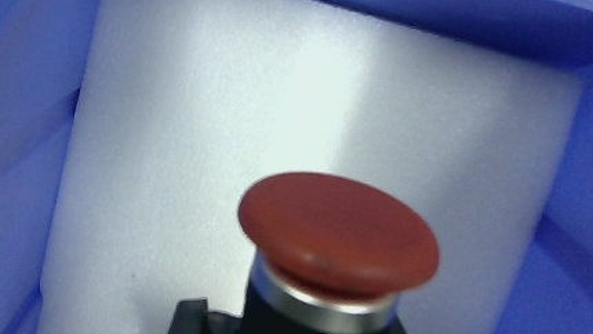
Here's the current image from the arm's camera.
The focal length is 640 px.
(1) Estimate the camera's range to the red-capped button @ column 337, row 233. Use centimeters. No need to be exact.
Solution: 13 cm
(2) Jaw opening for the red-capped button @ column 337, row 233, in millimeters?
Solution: 40 mm
